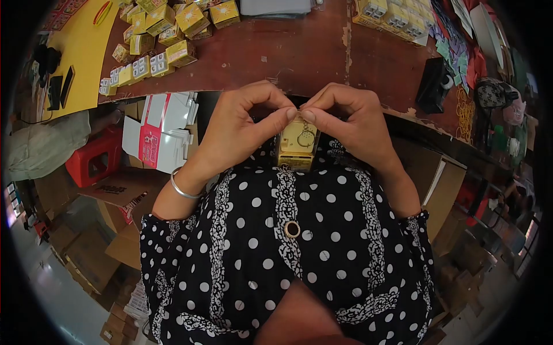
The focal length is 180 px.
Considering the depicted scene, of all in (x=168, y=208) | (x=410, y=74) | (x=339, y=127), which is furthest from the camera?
(x=410, y=74)

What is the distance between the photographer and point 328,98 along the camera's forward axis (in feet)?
0.60

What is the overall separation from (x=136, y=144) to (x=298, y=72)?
91.4 cm

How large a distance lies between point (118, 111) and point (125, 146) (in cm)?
31.4

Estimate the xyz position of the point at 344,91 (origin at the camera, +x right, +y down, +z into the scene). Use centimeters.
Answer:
(7.5, -8.2, 17.2)

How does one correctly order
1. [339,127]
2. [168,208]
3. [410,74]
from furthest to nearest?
[410,74], [168,208], [339,127]

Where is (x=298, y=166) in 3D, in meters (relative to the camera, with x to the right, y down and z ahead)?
(0.032, 0.001, 0.250)

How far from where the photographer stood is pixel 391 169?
0.666 feet

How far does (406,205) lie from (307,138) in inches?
8.31

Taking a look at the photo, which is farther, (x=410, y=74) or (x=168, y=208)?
(x=410, y=74)

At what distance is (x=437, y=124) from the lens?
0.33 meters

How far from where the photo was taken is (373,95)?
0.16m

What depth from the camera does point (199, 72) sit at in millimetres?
299

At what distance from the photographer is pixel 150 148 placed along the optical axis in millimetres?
749

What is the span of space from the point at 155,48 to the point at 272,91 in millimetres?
336

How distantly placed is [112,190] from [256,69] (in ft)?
3.09

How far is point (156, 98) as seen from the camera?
0.67 m

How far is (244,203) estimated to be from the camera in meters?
0.19

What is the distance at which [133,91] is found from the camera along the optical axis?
294 millimetres

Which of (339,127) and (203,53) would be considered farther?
(203,53)

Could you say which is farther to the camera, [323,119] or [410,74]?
[410,74]

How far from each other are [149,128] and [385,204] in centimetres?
95.7

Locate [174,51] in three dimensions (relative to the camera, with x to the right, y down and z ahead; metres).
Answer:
(-0.182, -0.208, 0.235)
